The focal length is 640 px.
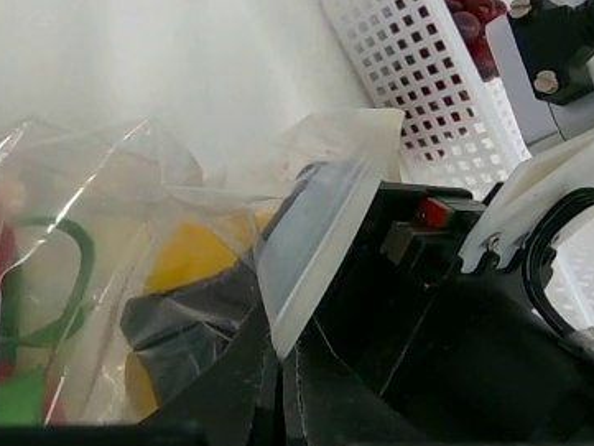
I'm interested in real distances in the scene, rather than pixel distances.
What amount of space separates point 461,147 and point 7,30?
26.2cm

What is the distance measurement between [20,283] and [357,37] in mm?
263

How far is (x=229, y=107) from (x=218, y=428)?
31.7 centimetres

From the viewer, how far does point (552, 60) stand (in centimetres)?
15.2

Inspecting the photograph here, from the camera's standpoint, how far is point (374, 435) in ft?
0.256

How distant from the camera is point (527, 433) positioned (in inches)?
5.93

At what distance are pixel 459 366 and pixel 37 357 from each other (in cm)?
18.6

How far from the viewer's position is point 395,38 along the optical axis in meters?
0.394

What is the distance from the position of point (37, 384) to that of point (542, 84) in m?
0.225

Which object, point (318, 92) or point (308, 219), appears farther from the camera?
point (318, 92)

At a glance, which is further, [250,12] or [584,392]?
[250,12]

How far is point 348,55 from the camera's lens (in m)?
0.440

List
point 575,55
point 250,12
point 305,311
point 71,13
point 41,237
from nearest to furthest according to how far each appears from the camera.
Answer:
point 305,311, point 575,55, point 41,237, point 71,13, point 250,12

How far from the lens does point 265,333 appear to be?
0.122 m

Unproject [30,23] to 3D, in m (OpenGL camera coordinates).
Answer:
(-0.131, 0.098, -0.313)

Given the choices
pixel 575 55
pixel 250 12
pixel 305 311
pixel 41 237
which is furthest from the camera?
pixel 250 12

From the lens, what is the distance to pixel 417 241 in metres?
0.153

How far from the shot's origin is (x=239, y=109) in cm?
38.3

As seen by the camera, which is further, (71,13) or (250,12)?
(250,12)

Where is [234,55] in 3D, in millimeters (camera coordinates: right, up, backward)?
(-38, 101, -390)

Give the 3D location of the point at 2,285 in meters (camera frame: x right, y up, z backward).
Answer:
(-0.124, -0.026, -0.265)

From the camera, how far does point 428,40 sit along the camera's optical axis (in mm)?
372

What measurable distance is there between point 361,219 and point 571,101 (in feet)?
0.191
